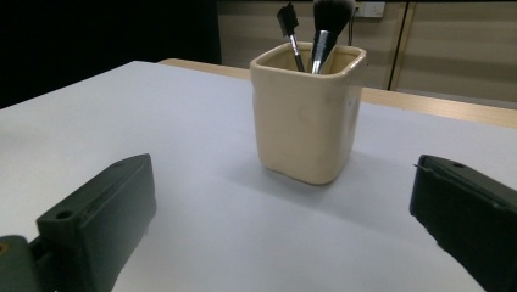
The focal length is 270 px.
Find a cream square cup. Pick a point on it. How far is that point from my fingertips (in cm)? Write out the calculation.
Where the fingertips would meet: at (279, 160), depth ≈ 11.2 cm
Cream square cup: at (307, 116), depth ≈ 20.4 cm
Ahead = object depth − fingertip depth = 20.4 − 11.2 = 9.2 cm
Right of the fingertips ≈ 2.9 cm
Down from the fingertips ≈ -2.9 cm
Distance = √(ahead² + right² + down²) = √(9.2² + 2.9² + (-2.9)²) = 10.1 cm
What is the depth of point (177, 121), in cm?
37.3
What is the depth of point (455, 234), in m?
0.07
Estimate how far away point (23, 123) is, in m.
0.40
